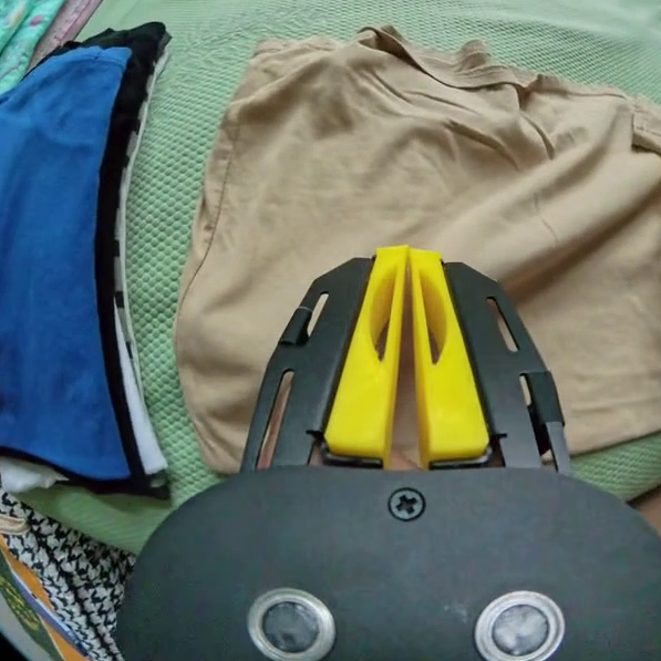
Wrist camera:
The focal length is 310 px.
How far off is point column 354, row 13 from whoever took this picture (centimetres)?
19.9 cm

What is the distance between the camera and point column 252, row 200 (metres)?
0.196 m

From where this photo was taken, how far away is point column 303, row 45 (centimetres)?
20.0 cm

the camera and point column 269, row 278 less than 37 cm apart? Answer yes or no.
yes

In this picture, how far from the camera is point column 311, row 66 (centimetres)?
17.7 cm

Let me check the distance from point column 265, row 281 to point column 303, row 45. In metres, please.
0.210 m

